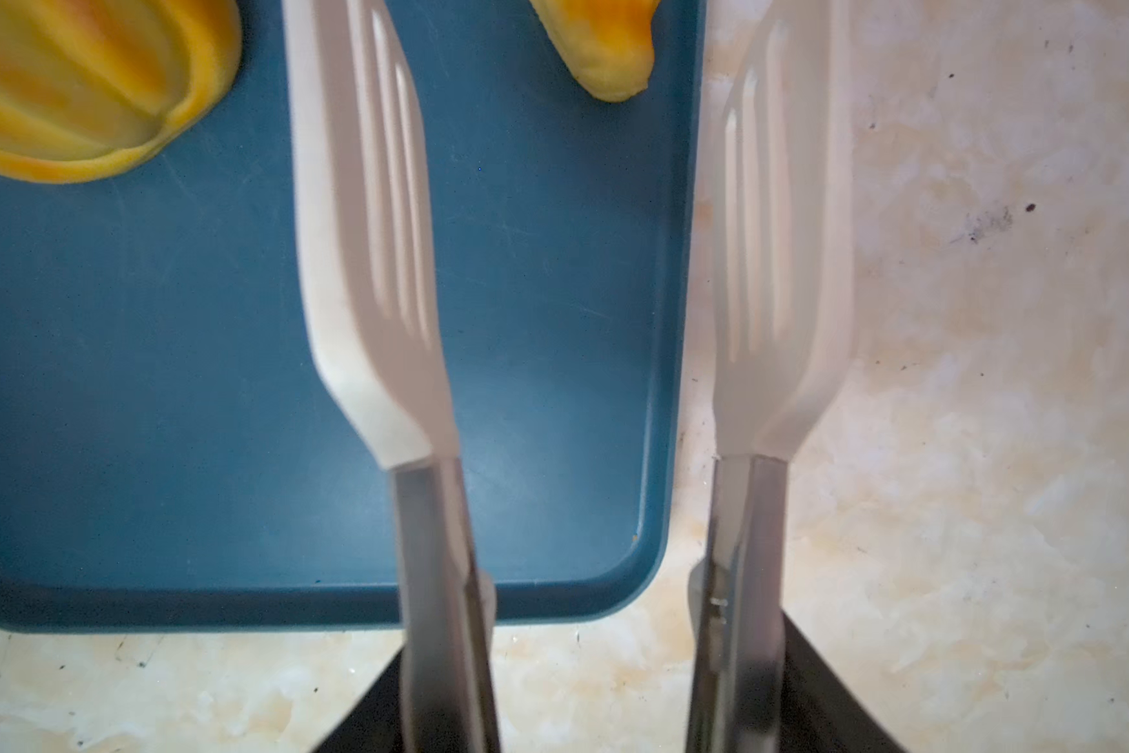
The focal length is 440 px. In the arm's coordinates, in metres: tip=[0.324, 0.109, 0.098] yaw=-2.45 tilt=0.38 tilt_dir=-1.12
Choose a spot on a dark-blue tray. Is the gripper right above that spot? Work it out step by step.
Dark-blue tray: at (178, 487)
Going straight down, the gripper lands at: (572, 469)
Error right in the picture: about -0.149 m
Error up in the picture: about -0.003 m
Picture right, in the arm's axes = (cos(yaw), sin(yaw)) = (cos(-2.45), sin(-2.45)) = (-0.770, -0.638)
Picture up, in the arm's axes = (-sin(yaw), cos(yaw)) = (0.638, -0.770)
Move = error right * picture right + error up * picture up = -0.149 * (-0.770, -0.638) + (-0.003) * (0.638, -0.770) = (0.113, 0.097) m
New position = tip + move = (0.324, 0.109) + (0.113, 0.097) = (0.437, 0.206) m
Distance to move = sqrt(0.113^2 + 0.097^2) = 0.149 m
Lined up (within 0.02 m)? 0.149 >= 0.02, so no
